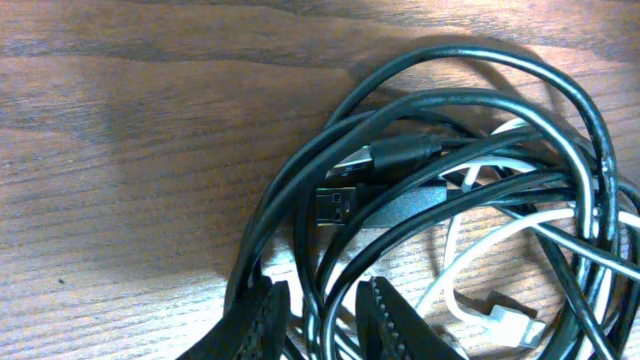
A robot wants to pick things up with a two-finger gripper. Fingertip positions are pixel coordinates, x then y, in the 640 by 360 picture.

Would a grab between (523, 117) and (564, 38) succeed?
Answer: Yes

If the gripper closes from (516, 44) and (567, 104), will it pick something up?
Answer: No

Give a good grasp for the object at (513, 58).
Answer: [[534, 120], [552, 27]]

